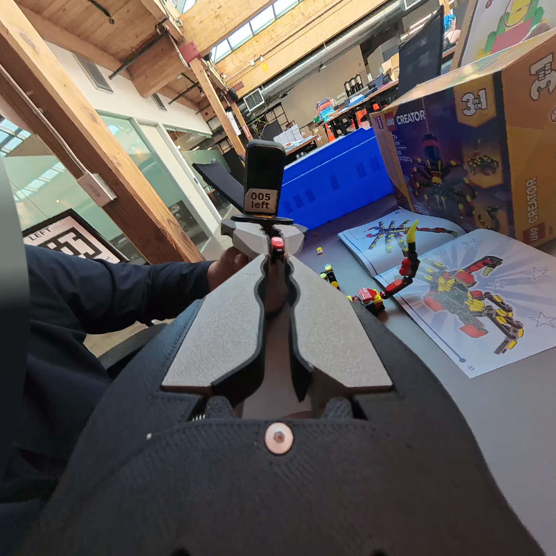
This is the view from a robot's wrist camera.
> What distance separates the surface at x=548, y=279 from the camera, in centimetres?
16.3 cm.
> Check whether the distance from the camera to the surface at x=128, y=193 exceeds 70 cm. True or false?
True.
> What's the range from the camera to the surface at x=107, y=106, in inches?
133.6 in.
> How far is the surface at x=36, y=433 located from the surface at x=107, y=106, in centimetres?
467.3 cm.
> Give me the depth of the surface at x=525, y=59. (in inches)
5.3 in.
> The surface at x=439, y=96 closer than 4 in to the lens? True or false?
False.
